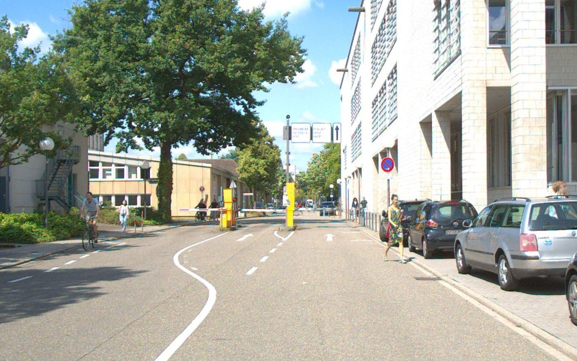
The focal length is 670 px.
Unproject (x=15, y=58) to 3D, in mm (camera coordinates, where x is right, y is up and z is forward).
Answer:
(-11062, 4716, 27581)

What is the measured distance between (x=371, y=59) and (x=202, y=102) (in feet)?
47.0

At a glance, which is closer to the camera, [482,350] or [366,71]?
[482,350]

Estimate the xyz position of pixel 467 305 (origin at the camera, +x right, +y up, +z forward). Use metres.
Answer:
(2.68, -1.78, 9.87)

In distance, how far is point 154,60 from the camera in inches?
1655

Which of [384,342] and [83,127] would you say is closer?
[384,342]

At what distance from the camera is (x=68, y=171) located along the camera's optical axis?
44.5 m

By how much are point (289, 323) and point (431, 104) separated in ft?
67.2

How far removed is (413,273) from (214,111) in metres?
35.6

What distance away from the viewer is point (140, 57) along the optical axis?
151 ft

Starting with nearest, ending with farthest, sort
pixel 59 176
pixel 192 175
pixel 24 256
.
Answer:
1. pixel 24 256
2. pixel 59 176
3. pixel 192 175

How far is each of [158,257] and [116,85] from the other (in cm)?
2417

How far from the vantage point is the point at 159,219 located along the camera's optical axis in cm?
4529

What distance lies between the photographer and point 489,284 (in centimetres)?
1194

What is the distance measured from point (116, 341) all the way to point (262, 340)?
1585 mm

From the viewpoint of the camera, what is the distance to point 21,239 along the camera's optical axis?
24880 millimetres

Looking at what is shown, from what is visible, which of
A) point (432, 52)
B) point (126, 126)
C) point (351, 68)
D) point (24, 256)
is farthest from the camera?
point (351, 68)

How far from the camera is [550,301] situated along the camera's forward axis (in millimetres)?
9830

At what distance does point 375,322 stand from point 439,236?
907cm

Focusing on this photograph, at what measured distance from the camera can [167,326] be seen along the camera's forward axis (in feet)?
26.9

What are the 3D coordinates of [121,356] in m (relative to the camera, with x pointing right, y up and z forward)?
(-1.63, -1.64, 6.55)

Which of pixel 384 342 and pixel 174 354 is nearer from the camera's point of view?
pixel 174 354

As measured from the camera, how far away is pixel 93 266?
1657 centimetres
